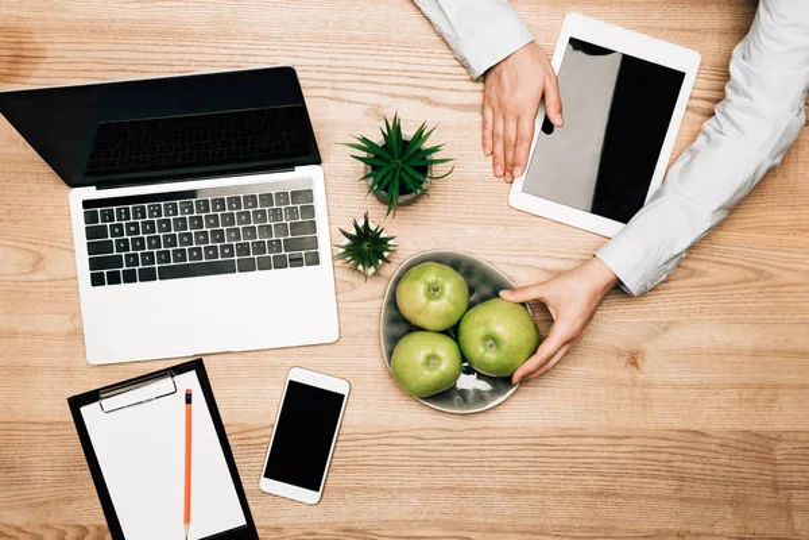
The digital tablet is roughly 0.17 m across.
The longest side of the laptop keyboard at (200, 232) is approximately 0.27 m.
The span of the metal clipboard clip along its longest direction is 0.10 m.
